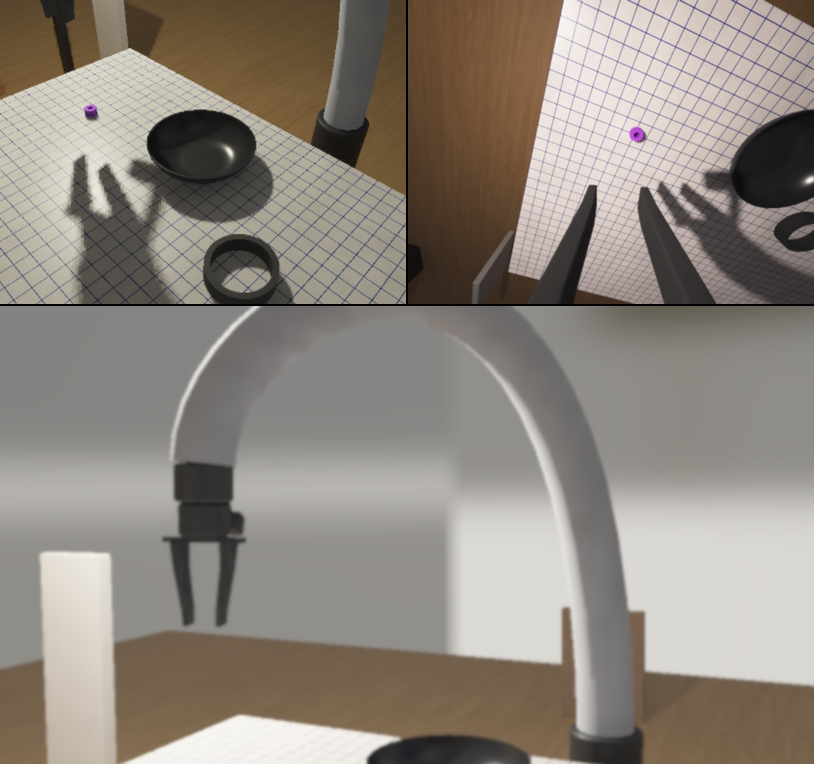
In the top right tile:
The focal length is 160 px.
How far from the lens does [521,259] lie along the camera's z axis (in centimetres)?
43.6

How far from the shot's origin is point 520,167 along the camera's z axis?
131.6cm

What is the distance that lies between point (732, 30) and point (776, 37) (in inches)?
2.40

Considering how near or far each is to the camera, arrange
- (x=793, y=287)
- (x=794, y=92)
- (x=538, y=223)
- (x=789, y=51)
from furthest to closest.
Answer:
1. (x=793, y=287)
2. (x=538, y=223)
3. (x=794, y=92)
4. (x=789, y=51)

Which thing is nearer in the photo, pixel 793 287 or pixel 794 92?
pixel 794 92

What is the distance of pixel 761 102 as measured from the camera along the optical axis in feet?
0.832

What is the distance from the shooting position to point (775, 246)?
38.2 centimetres

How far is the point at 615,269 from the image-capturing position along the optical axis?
439 mm

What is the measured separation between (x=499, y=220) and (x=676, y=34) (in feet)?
6.460

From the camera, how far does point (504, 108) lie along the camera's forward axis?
112.7 centimetres

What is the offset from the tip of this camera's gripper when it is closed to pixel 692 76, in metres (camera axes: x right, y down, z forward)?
(0.116, -0.146, 0.122)

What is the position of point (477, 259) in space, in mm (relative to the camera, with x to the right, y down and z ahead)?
(-1500, 1221, 1842)

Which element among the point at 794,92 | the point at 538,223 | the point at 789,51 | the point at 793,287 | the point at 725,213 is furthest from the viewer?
the point at 793,287

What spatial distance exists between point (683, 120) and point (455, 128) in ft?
5.145

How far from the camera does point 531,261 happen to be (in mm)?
437

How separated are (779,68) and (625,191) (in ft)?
1.014

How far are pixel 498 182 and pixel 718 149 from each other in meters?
1.612

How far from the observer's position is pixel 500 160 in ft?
4.251

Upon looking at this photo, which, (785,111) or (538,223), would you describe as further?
(538,223)

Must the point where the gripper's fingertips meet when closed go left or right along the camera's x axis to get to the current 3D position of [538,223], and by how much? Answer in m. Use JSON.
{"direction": "left", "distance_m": 0.172}

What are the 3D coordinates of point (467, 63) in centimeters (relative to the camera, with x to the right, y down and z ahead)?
(-89.1, -55.5, 101.7)

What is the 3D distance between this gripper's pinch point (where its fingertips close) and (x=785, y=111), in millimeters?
318

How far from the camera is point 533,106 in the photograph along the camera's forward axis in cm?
111.3

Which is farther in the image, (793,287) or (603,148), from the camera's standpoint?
(793,287)

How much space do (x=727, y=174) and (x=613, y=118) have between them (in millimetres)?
240

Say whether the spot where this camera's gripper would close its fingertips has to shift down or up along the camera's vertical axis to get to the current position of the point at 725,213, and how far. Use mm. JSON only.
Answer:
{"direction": "down", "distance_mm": 98}

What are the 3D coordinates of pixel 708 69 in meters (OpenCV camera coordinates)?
(0.143, -0.120, 0.237)
